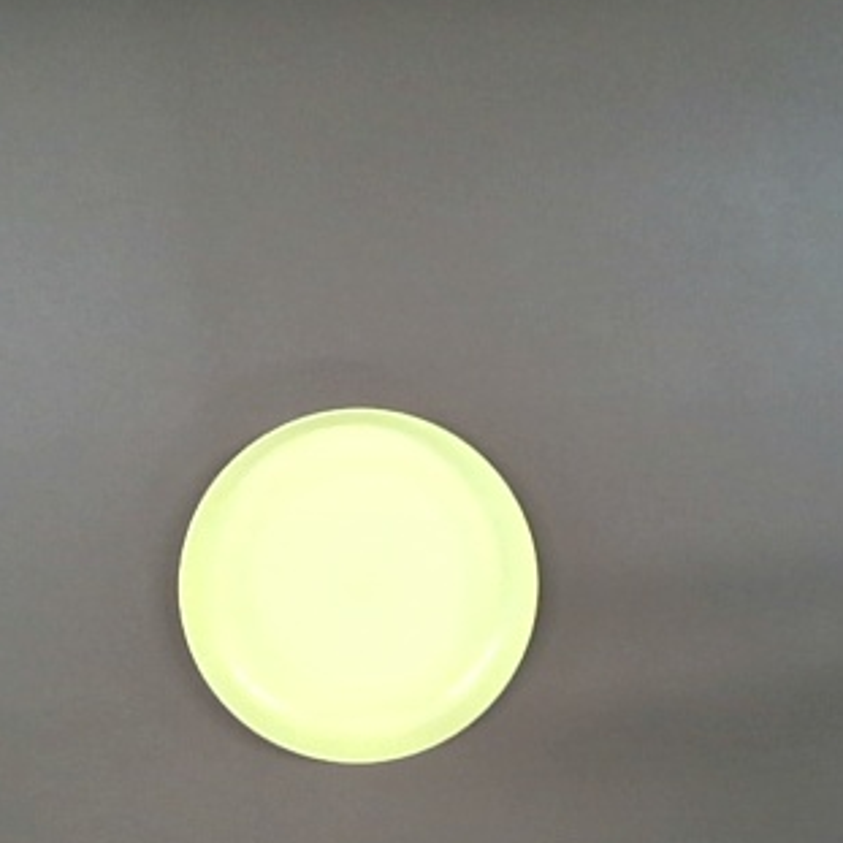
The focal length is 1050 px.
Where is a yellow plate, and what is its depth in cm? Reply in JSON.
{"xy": [359, 581], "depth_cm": 54.8}
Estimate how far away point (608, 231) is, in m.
0.533
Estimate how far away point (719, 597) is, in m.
0.560
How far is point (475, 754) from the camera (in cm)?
56.8
